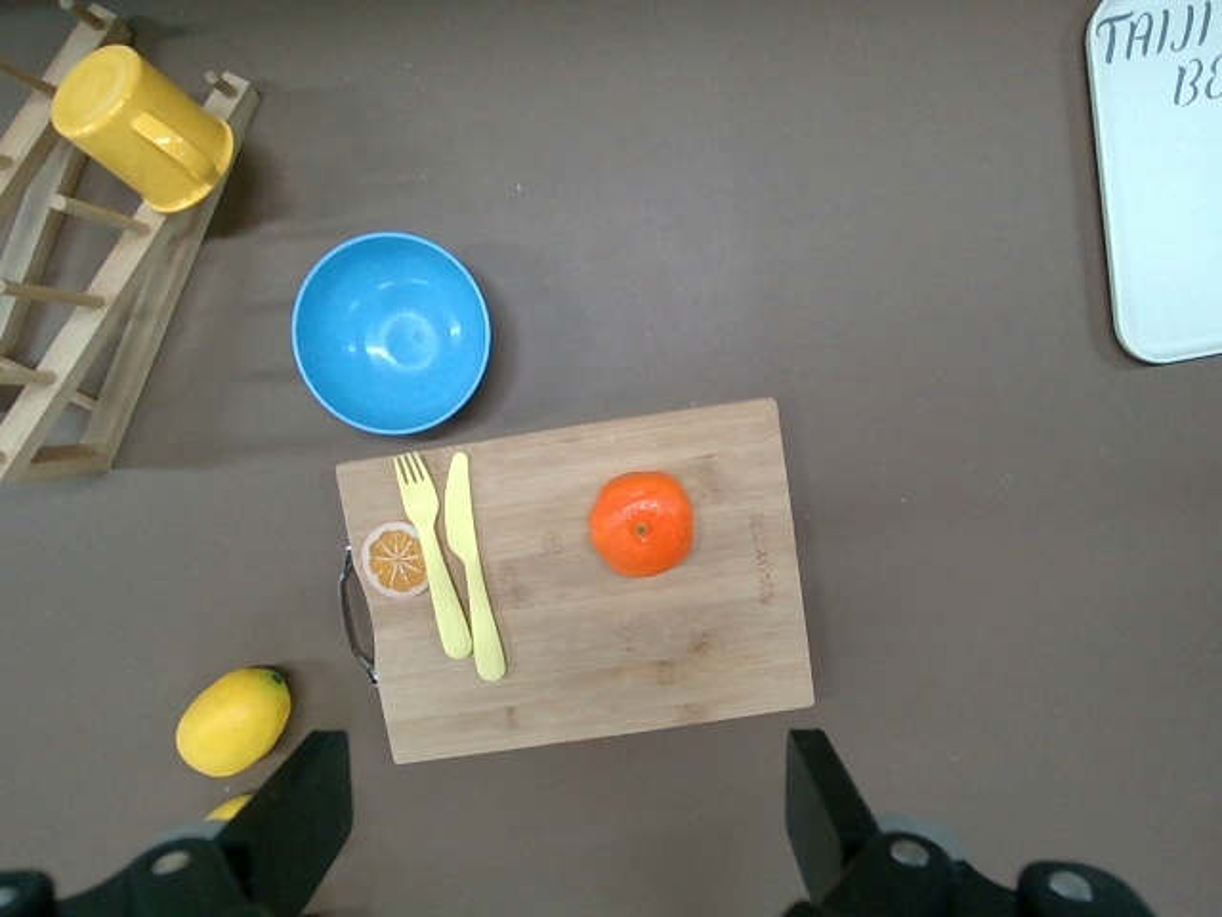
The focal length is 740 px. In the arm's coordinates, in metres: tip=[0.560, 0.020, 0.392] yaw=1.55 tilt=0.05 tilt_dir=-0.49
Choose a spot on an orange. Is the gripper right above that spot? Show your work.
Orange: at (642, 524)
Spot straight below the gripper: (614, 490)
Offset right in the picture ≈ 0.018 m
Offset up in the picture ≈ -0.021 m
Picture right, in the arm's axes = (cos(yaw), sin(yaw)) = (cos(1.55), sin(1.55)) = (0.021, 1.000)
Picture up, in the arm's axes = (-sin(yaw), cos(yaw)) = (-1.000, 0.021)
Move = offset right * picture right + offset up * picture up = 0.018 * (0.021, 1.000) + (-0.021) * (-1.000, 0.021) = (0.021, 0.018) m
Target = tip + move = (0.560, 0.020) + (0.021, 0.018) = (0.581, 0.038) m
Distance to move = sqrt(0.021^2 + 0.018^2) = 0.028 m
Lined up (within 0.02 m)? 0.028 >= 0.02, so no
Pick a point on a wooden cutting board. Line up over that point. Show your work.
Wooden cutting board: at (613, 654)
Spot straight below the gripper: (614, 490)
Offset right in the picture ≈ -0.004 m
Offset up in the picture ≈ -0.133 m
Picture right, in the arm's axes = (cos(yaw), sin(yaw)) = (cos(1.55), sin(1.55)) = (0.021, 1.000)
Picture up, in the arm's axes = (-sin(yaw), cos(yaw)) = (-1.000, 0.021)
Move = offset right * picture right + offset up * picture up = -0.004 * (0.021, 1.000) + (-0.133) * (-1.000, 0.021) = (0.133, -0.007) m
Target = tip + move = (0.560, 0.020) + (0.133, -0.007) = (0.693, 0.013) m
Distance to move = sqrt(0.133^2 + (-0.007)^2) = 0.133 m
Lined up before the move (within 0.02 m)? 0.133 >= 0.02, so no
